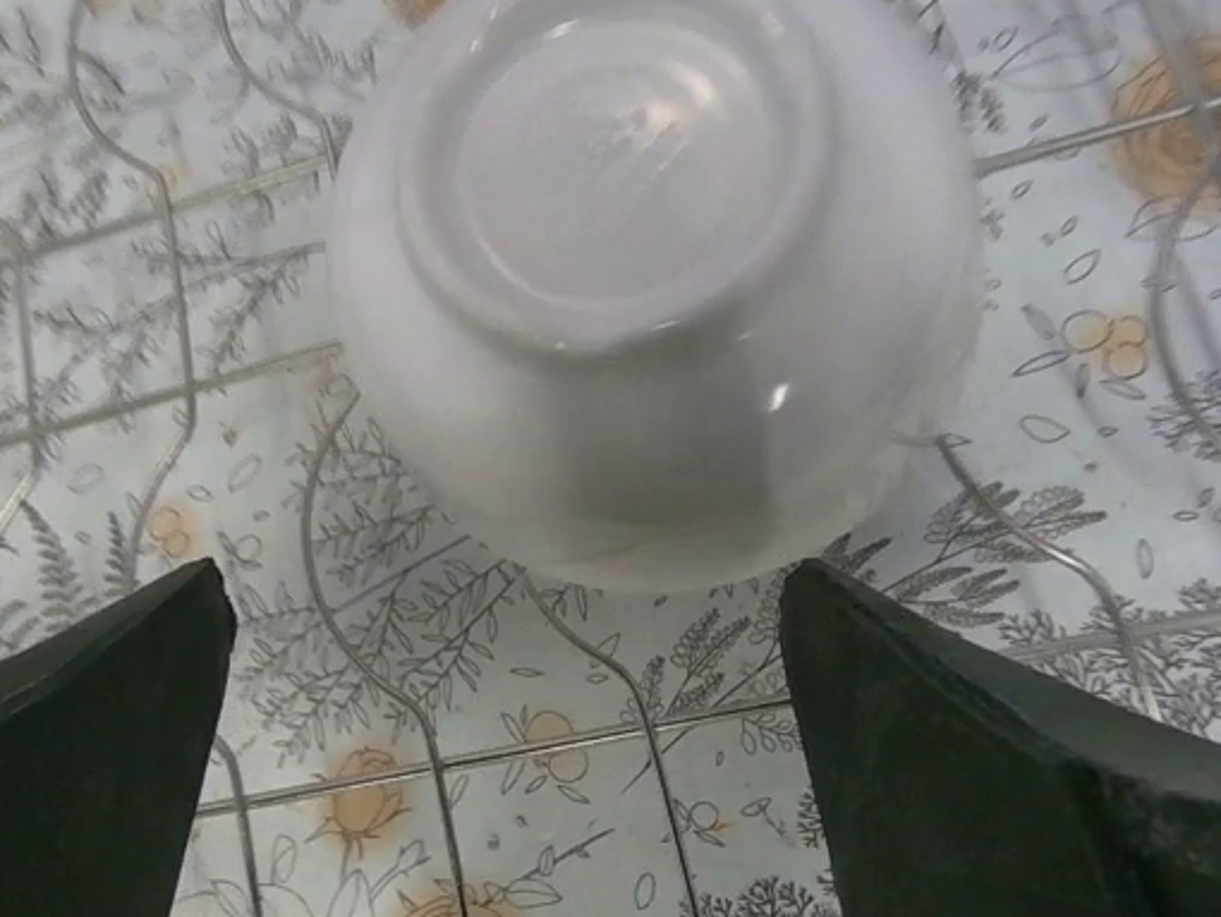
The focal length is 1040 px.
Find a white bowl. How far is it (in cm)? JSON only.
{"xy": [657, 278], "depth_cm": 13.4}
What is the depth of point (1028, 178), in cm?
22.4
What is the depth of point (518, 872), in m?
0.22
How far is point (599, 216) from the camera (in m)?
0.14
